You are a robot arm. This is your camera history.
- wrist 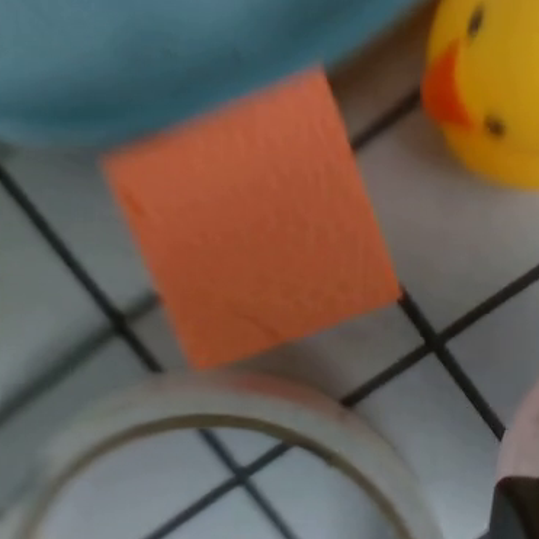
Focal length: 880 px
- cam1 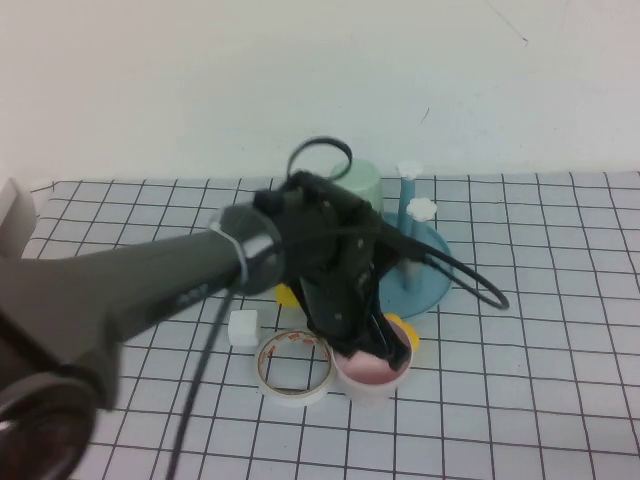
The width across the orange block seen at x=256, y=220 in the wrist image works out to 4 cm.
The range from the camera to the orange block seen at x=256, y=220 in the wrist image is 14 cm.
